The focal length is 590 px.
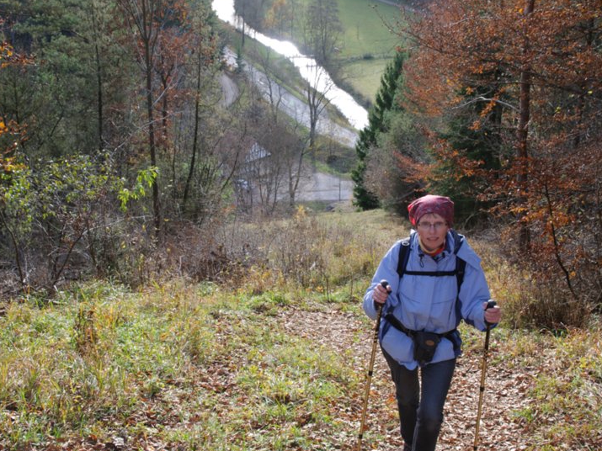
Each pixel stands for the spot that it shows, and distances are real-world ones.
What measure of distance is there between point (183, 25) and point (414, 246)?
16365mm

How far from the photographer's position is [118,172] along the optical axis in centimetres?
1607

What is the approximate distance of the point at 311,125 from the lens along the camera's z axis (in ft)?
171

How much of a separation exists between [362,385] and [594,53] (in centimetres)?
677

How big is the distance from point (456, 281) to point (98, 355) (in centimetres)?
363

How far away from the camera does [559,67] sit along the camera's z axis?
9.72m

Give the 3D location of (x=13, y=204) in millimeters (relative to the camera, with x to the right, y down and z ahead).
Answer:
(-5142, -381, 10531)

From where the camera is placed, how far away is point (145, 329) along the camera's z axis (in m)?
7.00

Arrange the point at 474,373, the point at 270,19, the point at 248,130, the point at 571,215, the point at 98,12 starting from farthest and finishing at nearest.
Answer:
the point at 270,19, the point at 248,130, the point at 98,12, the point at 571,215, the point at 474,373

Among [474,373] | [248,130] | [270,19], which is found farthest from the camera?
[270,19]

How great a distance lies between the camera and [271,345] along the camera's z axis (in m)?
7.46

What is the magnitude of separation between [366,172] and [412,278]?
1085 inches

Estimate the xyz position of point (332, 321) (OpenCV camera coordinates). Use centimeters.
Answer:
(50, 151, 936)

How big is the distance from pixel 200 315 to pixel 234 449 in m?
3.32

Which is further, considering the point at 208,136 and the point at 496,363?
the point at 208,136

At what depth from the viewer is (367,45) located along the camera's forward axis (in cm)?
6128

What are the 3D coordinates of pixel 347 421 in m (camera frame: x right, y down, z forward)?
(0.44, 1.86, 5.59)

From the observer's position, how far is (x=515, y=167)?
9756 mm

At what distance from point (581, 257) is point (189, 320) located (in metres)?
6.29

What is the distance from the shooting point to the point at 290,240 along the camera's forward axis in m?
13.8

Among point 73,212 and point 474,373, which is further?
point 73,212

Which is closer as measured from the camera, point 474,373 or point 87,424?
point 87,424

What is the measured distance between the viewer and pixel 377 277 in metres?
4.36
